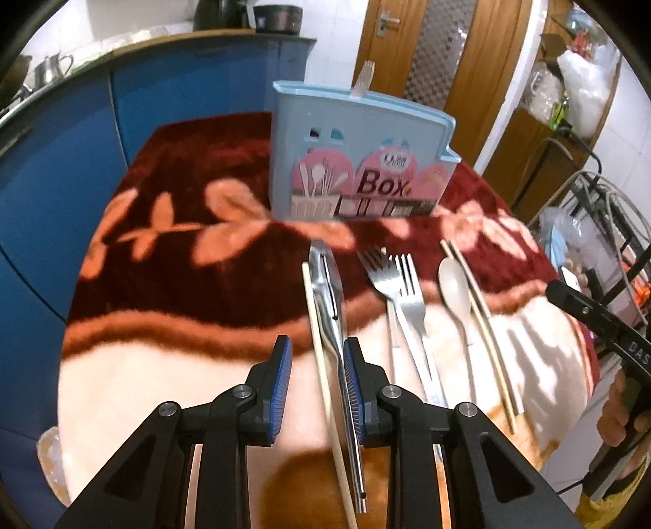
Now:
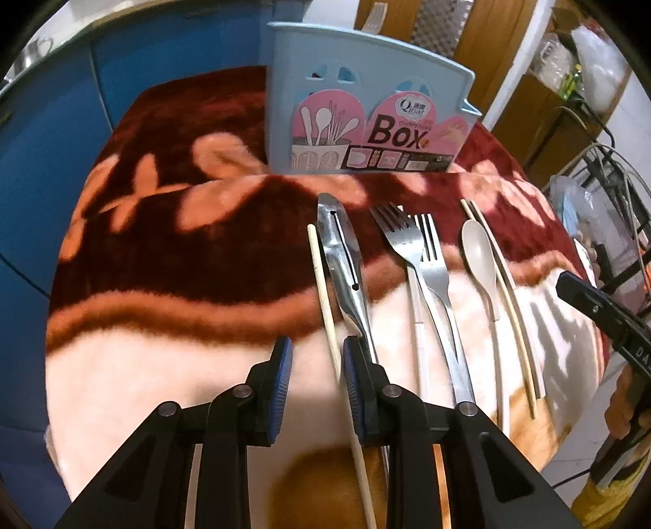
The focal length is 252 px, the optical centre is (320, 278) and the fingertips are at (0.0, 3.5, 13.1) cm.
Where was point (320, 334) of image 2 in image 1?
[310, 355]
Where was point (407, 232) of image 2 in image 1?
[388, 272]
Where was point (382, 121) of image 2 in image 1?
[369, 174]
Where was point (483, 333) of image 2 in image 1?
[457, 356]
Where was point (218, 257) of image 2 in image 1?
[227, 289]
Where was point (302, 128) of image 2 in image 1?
[301, 182]
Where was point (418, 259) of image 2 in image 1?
[397, 294]
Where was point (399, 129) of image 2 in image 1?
[384, 180]
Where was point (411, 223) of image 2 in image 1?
[391, 263]
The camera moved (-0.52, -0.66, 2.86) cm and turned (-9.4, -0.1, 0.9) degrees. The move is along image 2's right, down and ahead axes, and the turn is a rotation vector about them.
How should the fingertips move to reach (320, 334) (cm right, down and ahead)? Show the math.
Match in image 1: (310, 355)
Lens distortion: small
Corrected for the turn = (310, 355) rotated by (9.4, 0.1, -0.9) degrees = (312, 312)
Disparity in y = 312 - 334 = -22 px
Pixels from centre = 312 - 278 = 34 px
Depth = (focal length * move down - pixels from centre * move ahead) / disparity = (252 * (-0.66) - 34 * 2.86) / (-22) = (-166.32 - 97.24) / (-22) = -263.56 / (-22) = 12.0 cm
Right of the camera = (x - centre x) * depth / focal length = (320 - 320) * 12.0 / 252 = 0.0 cm
Down from the camera = (y - centre y) * depth / focal length = (334 - 278) * 12.0 / 252 = 2.7 cm
Offset = (right, down, depth) - fingertips = (0.0, 2.7, 12.0) - (0.0, 3.5, 13.1) = (0.0, -0.8, -1.1) cm
If I closed now, would that point be between the fingertips? yes
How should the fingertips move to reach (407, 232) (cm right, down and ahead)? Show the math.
Match in image 1: (388, 272)
Lens distortion: too large to triangulate
Estimated depth ~ 15.3 cm
Right of the camera ~ 5.6 cm
Down from the camera ~ -2.9 cm
Offset = (right, down, depth) - fingertips = (5.6, -2.9, 15.3) - (0.0, 3.5, 13.1) = (5.6, -6.4, 2.2) cm
If I closed now, would that point be between the fingertips? no
